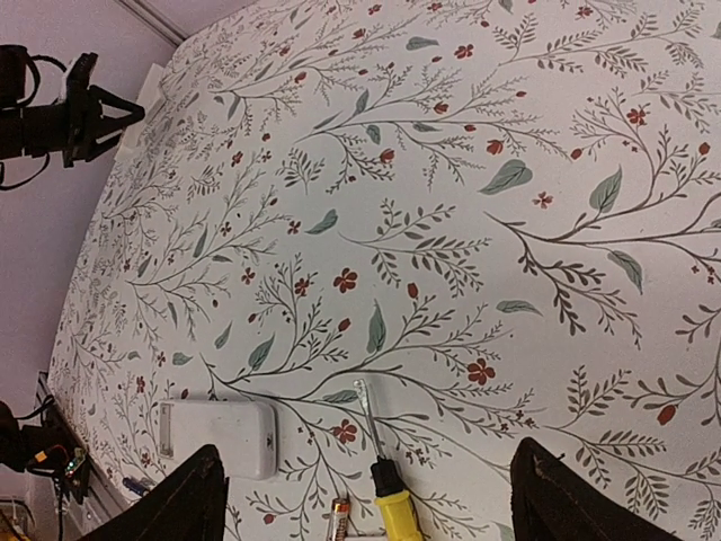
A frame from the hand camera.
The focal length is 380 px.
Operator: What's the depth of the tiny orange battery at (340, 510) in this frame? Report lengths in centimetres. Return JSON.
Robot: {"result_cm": 19.4}
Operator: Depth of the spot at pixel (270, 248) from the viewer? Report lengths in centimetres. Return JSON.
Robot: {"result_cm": 29.3}
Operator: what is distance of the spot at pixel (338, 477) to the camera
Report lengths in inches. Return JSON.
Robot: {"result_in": 8.2}
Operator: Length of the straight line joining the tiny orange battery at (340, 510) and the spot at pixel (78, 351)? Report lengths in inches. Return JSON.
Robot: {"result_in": 18.3}
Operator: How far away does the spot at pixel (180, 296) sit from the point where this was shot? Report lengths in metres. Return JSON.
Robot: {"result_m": 0.338}
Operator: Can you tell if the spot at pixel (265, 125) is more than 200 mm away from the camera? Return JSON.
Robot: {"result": true}
